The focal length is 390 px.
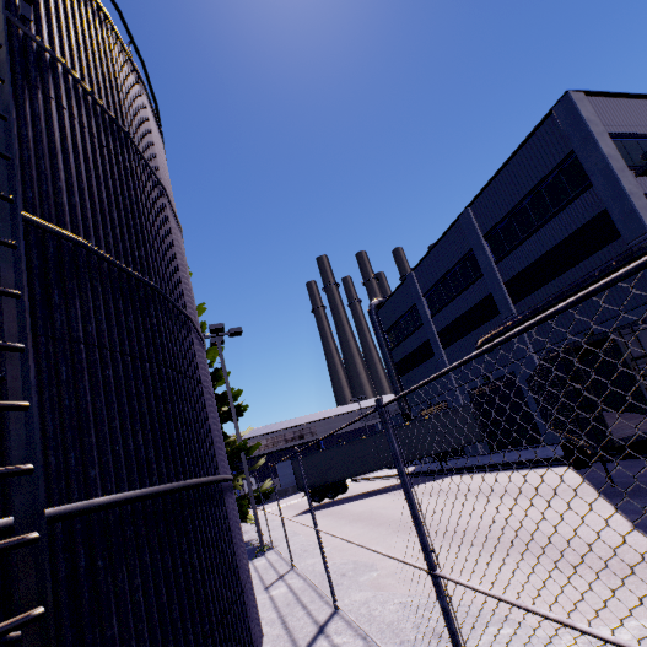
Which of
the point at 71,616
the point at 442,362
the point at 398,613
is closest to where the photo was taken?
the point at 71,616

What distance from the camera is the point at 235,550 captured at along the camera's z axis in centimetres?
639

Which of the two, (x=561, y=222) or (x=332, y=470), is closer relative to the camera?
(x=561, y=222)

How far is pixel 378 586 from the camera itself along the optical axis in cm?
821

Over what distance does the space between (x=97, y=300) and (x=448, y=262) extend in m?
26.0

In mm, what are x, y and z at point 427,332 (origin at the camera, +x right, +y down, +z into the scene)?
(8400, 760, 31207)

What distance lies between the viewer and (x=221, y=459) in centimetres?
739

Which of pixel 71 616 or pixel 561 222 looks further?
pixel 561 222

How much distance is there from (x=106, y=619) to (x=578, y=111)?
22.9 metres

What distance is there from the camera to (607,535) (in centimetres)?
715

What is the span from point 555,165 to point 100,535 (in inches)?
894

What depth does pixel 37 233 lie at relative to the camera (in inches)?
177

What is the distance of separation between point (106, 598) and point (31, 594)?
3.15 feet

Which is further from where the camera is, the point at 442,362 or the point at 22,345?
the point at 442,362

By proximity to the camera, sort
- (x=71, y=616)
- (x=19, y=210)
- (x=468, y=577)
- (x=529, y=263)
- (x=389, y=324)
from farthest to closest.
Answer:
1. (x=389, y=324)
2. (x=529, y=263)
3. (x=468, y=577)
4. (x=19, y=210)
5. (x=71, y=616)

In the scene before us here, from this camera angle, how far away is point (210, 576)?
5165mm

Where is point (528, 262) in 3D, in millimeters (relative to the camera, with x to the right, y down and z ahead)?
(11298, -3324, 21445)

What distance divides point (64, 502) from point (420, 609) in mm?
5755

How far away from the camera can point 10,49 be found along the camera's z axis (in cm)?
525

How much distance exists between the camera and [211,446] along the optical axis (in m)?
6.82

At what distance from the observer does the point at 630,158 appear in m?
17.8

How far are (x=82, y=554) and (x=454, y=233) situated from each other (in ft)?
88.8

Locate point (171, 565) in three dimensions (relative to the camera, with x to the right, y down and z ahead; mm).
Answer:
(-1769, 2827, 4487)
